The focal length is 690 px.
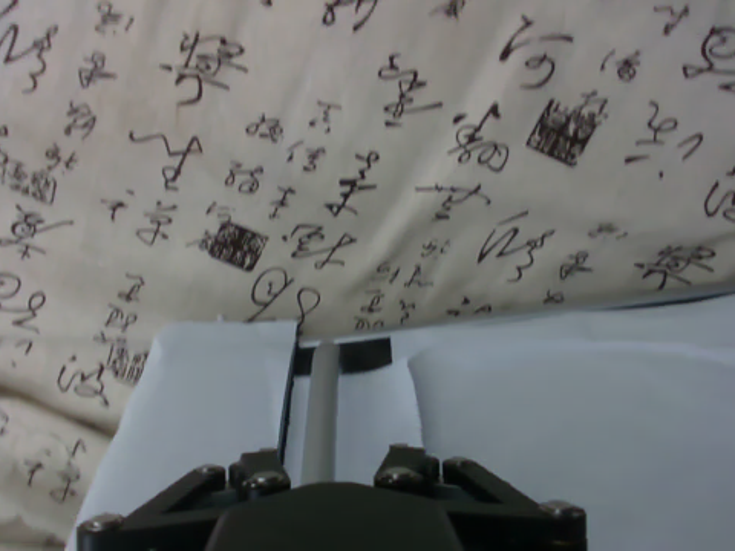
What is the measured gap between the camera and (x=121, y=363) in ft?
1.524

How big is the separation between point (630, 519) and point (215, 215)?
27.0cm

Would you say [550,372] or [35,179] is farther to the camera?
[35,179]

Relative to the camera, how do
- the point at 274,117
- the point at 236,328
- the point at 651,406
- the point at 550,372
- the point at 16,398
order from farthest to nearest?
the point at 16,398 > the point at 236,328 > the point at 274,117 > the point at 550,372 > the point at 651,406

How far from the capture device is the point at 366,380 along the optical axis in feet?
1.231

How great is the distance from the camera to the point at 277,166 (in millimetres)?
398

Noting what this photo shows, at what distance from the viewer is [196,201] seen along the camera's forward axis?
406 millimetres

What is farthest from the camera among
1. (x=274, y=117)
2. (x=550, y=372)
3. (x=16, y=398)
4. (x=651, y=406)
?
(x=16, y=398)

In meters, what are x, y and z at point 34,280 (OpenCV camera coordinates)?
(-0.210, 0.003, 0.431)

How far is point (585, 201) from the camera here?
0.409m

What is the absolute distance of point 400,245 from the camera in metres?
0.426

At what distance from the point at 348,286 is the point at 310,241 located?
0.134 ft

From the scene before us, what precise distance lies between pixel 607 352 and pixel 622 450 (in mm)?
61

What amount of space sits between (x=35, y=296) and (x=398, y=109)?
25.7 cm

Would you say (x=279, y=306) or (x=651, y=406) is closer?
(x=651, y=406)

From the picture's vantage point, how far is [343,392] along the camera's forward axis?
0.369 m

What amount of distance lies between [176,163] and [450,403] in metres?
0.204

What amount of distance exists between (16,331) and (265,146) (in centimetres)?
21.3

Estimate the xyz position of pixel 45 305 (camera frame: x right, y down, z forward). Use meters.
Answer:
(-0.207, 0.019, 0.440)

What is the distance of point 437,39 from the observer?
0.364 meters

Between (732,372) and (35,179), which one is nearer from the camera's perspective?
(732,372)

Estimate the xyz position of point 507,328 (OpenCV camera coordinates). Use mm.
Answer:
(79, 30, 394)

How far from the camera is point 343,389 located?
1.219 feet
